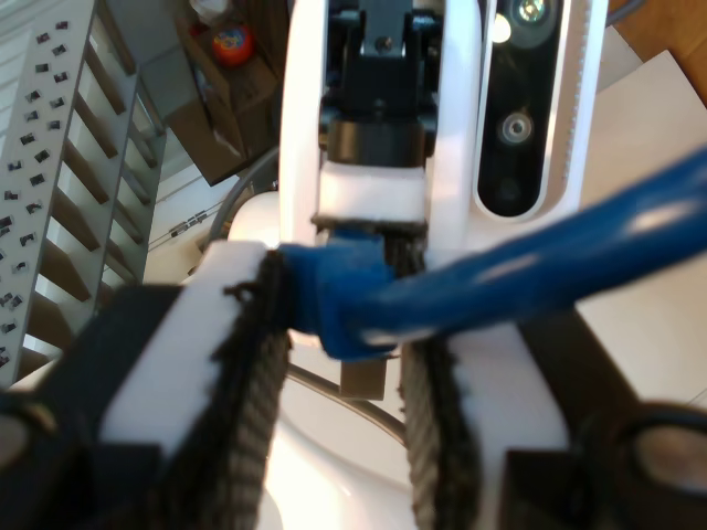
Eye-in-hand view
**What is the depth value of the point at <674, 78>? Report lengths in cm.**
Approximately 176 centimetres

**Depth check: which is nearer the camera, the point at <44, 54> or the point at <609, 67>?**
The point at <609, 67>

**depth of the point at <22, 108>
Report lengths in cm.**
Approximately 300 centimetres

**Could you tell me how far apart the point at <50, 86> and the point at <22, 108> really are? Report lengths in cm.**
Approximately 16 centimetres

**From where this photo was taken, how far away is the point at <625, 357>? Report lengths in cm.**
Approximately 164 centimetres

